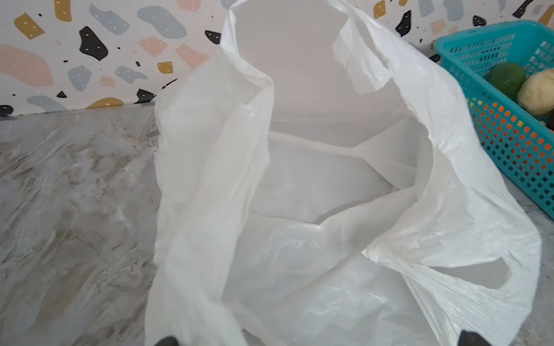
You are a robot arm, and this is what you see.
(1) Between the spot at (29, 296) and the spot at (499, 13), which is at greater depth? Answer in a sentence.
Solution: The more distant is the spot at (499, 13).
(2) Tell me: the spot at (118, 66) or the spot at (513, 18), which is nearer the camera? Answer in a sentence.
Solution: That would be the spot at (118, 66).
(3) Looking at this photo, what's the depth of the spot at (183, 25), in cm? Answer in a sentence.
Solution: It's 47.5 cm away.
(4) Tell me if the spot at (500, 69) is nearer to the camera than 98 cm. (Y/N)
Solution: Y.
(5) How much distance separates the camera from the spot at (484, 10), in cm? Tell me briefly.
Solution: 55.1 cm from the camera.
